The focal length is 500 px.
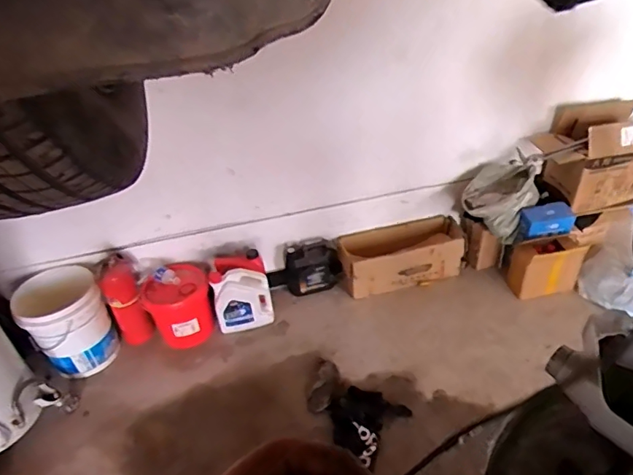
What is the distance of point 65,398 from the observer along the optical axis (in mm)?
1815

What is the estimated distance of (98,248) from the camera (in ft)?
6.344

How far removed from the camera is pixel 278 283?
224.0 cm

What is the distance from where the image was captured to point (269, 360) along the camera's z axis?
1988mm

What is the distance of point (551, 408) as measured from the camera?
75.1cm

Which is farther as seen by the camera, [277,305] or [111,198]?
[277,305]

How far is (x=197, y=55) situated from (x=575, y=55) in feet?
7.971

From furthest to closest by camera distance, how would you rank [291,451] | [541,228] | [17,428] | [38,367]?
[541,228], [38,367], [17,428], [291,451]

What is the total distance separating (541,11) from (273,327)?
174.0cm

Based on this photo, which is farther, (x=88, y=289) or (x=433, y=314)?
(x=433, y=314)

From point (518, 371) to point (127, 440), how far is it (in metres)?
1.568

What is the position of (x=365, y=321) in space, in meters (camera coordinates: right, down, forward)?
(0.221, 0.370, 2.145)

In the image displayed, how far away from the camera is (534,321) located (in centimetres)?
229.5

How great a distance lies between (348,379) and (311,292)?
445 millimetres

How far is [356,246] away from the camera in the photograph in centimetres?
226.7

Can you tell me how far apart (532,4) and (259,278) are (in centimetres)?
159.4

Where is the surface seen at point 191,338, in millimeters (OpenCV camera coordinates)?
(-512, 423, 2063)

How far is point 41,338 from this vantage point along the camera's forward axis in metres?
1.809

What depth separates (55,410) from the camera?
1795mm

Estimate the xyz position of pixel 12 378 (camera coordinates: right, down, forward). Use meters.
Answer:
(-0.987, 0.463, 1.650)

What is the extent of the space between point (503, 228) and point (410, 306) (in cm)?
54.8

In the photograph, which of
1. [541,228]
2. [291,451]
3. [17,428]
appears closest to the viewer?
[291,451]

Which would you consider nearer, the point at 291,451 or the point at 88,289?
the point at 291,451
